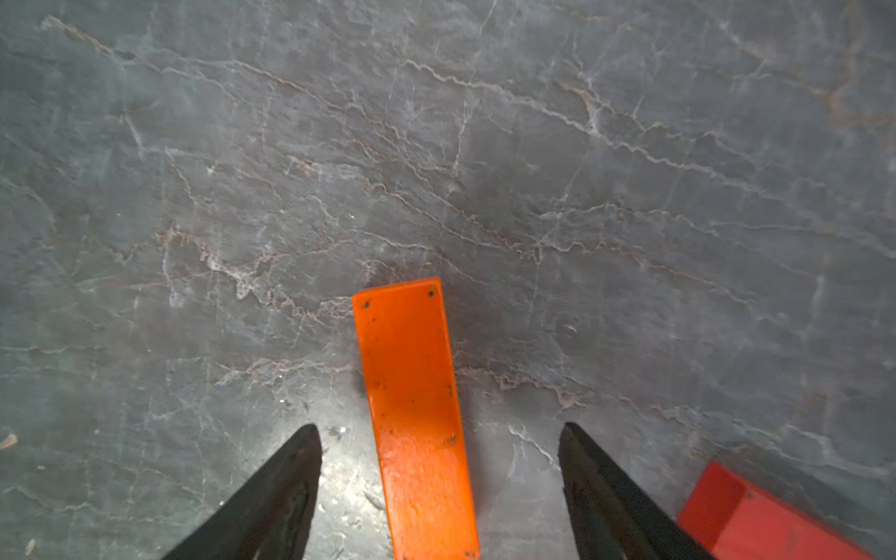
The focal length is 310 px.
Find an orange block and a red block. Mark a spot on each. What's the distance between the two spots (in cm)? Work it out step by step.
Orange block: pixel (399, 313), depth ≈ 10.3 cm
Red block: pixel (745, 526), depth ≈ 10.5 cm
Difference in the image plane ≈ 13.3 cm
Depth difference = 10.5 − 10.3 = 0.2 cm
Straight-line distance = √(difference in the image plane² + depth difference²) = √(13.3² + 0.2²) = 13.3 cm
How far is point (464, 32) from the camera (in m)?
0.113
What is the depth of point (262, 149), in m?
0.115
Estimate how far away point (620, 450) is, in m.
0.121
